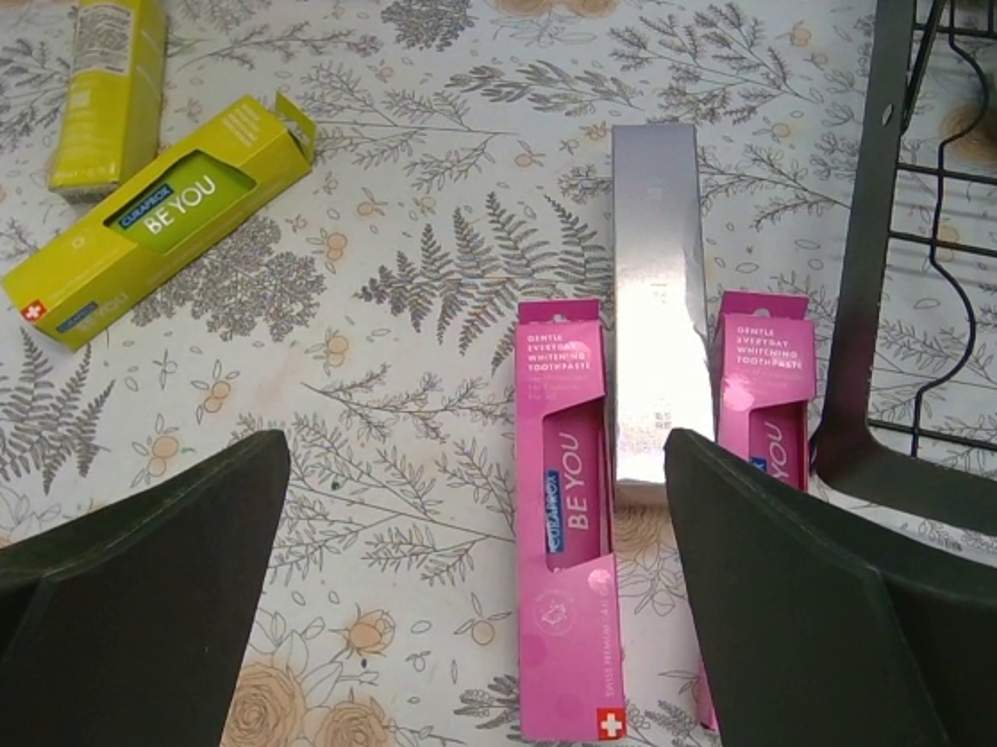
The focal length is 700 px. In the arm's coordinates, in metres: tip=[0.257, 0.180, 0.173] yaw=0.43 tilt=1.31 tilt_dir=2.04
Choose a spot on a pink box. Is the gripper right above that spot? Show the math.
Pink box: pixel (572, 696)
Where the gripper would land: (519, 550)
Gap right in the picture ≈ 0.017 m
Gap up in the picture ≈ -0.050 m
Picture right, in the arm's axes = (cos(yaw), sin(yaw)) = (cos(0.43), sin(0.43)) = (0.909, 0.417)
Picture up, in the arm's axes = (-sin(yaw), cos(yaw)) = (-0.417, 0.909)
Move = gap right * picture right + gap up * picture up = 0.017 * (0.909, 0.417) + (-0.050) * (-0.417, 0.909) = (0.036, -0.038) m
Goal = tip + move = (0.257, 0.180) + (0.036, -0.038) = (0.293, 0.142) m
Length of the move = sqrt(0.036^2 + (-0.038)^2) = 0.052 m
Lined up (within 0.02 m)? 0.052 >= 0.02, so no
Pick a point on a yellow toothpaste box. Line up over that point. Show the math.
Yellow toothpaste box: pixel (111, 124)
Where the gripper would land: (519, 550)
Gap right in the picture ≈ -0.214 m
Gap up in the picture ≈ 0.222 m
Picture right, in the arm's axes = (cos(yaw), sin(yaw)) = (cos(0.43), sin(0.43)) = (0.909, 0.417)
Picture up, in the arm's axes = (-sin(yaw), cos(yaw)) = (-0.417, 0.909)
Move = gap right * picture right + gap up * picture up = -0.214 * (0.909, 0.417) + 0.222 * (-0.417, 0.909) = (-0.287, 0.113) m
Goal = tip + move = (0.257, 0.180) + (-0.287, 0.113) = (-0.030, 0.293) m
Length of the move = sqrt((-0.287)^2 + 0.113^2) = 0.308 m
Lined up already (within 0.02 m)? 0.308 >= 0.02, so no
